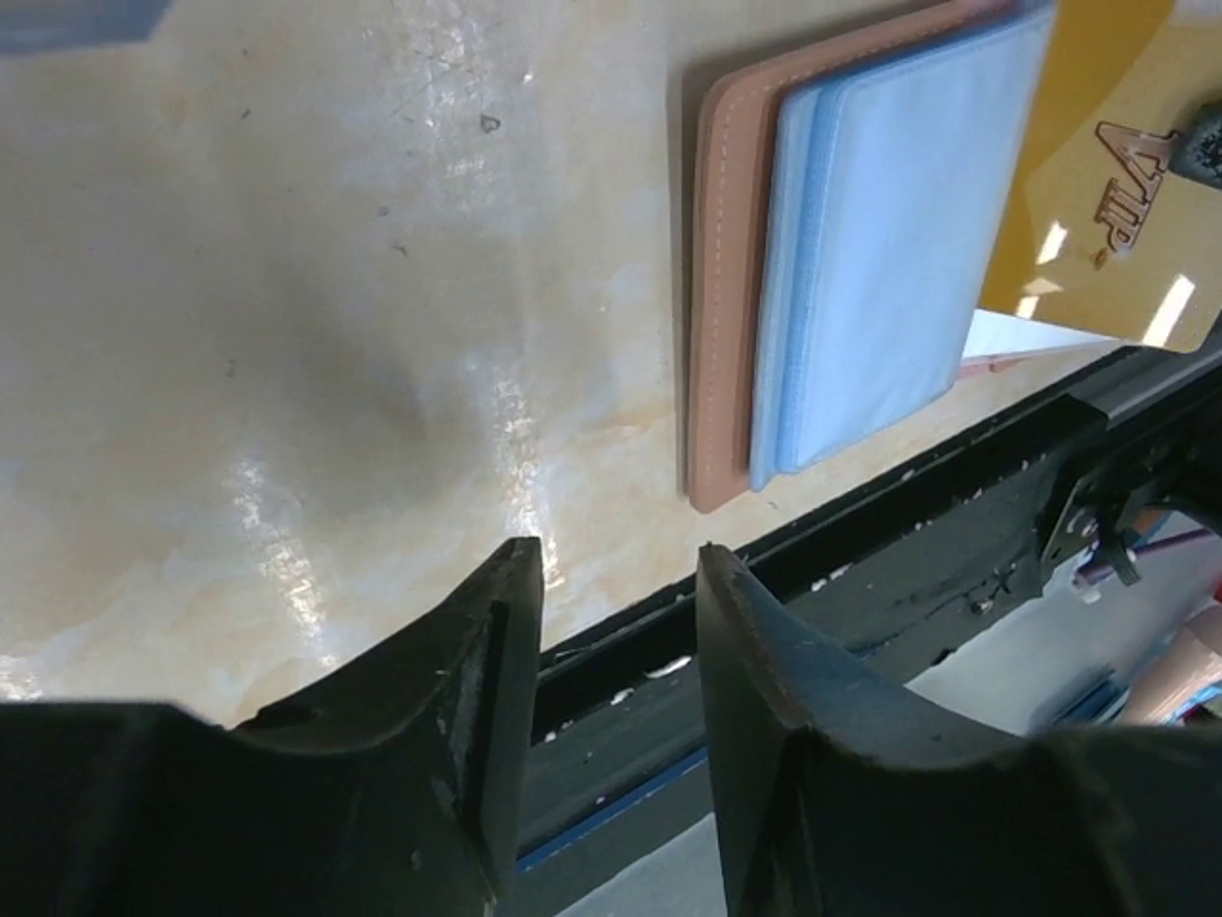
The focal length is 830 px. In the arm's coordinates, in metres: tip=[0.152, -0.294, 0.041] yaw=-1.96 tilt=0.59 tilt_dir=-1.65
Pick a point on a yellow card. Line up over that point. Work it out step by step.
Yellow card: pixel (1137, 182)
Going straight down, the gripper lands at: (531, 469)
Error right in the image ≈ 0.130 m
Error up in the image ≈ 0.045 m
Image right, in the arm's axes = (cos(yaw), sin(yaw)) = (cos(-1.96), sin(-1.96)) = (-0.379, -0.925)
Image up, in the arm's axes = (-sin(yaw), cos(yaw)) = (0.925, -0.379)
Move = error right * image right + error up * image up = 0.130 * (-0.379, -0.925) + 0.045 * (0.925, -0.379) = (-0.008, -0.137) m
New position = tip + move = (0.152, -0.294) + (-0.008, -0.137) = (0.144, -0.431) m
Length of the move = sqrt((-0.008)^2 + (-0.137)^2) = 0.137 m
Lined up already (within 0.02 m)? 0.137 >= 0.02, so no
